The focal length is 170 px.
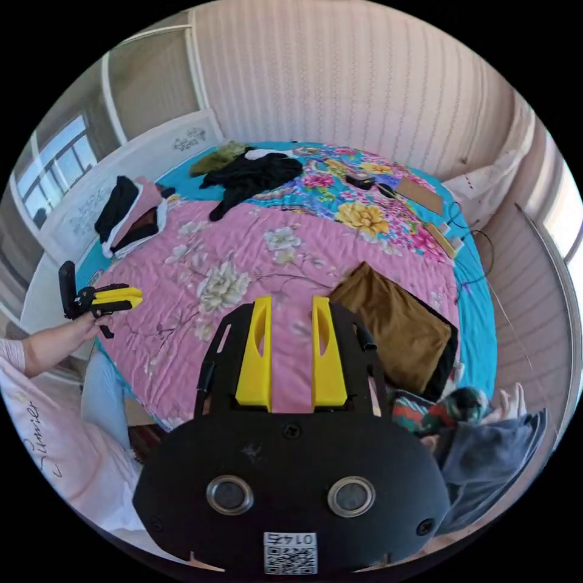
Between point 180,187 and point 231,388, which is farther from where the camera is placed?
point 180,187

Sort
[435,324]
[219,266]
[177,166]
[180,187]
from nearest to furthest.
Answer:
[435,324]
[219,266]
[180,187]
[177,166]

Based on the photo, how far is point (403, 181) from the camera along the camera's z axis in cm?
69.8

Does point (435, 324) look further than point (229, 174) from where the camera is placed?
No

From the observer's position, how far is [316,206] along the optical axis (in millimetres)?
569

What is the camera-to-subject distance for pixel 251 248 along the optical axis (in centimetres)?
47.4

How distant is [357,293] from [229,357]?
367 millimetres

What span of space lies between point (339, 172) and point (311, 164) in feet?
0.582

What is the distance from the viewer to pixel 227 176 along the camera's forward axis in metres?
0.666

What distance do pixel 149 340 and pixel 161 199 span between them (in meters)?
0.538

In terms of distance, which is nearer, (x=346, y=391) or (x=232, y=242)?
(x=346, y=391)

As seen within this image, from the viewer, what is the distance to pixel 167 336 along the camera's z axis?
360 mm

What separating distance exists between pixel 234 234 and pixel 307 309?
1.112 feet

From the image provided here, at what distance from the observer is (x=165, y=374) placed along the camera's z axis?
12.44 inches

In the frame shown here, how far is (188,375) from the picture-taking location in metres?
0.320

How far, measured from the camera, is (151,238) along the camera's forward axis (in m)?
0.535

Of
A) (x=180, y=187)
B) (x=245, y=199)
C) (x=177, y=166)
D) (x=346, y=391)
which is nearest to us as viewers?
(x=346, y=391)

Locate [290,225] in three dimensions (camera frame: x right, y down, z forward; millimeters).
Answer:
(-9, -233, 517)

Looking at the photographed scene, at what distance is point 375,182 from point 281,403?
957 mm

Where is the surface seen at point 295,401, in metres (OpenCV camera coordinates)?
(0.004, 0.199, 0.297)

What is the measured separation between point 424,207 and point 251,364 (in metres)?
0.951

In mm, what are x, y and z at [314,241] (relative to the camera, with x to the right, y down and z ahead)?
(63, -166, 476)

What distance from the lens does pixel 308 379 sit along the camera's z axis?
1.038 feet
